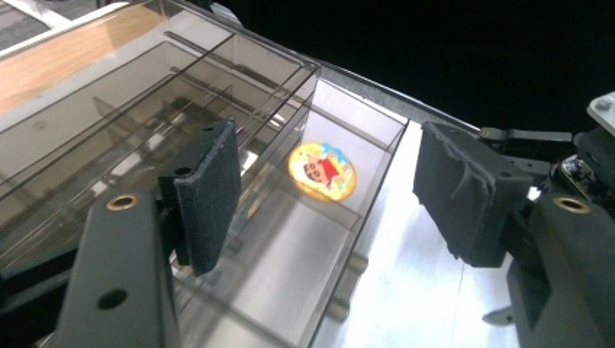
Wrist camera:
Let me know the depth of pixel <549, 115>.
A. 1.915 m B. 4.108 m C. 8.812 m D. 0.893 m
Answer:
D. 0.893 m
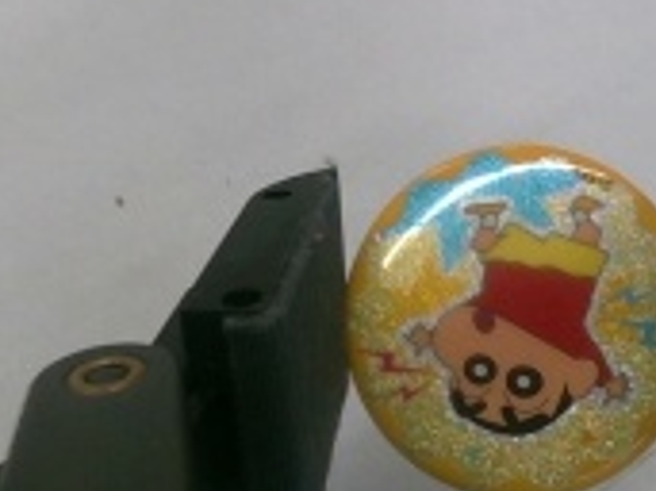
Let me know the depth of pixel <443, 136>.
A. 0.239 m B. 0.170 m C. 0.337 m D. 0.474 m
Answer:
B. 0.170 m
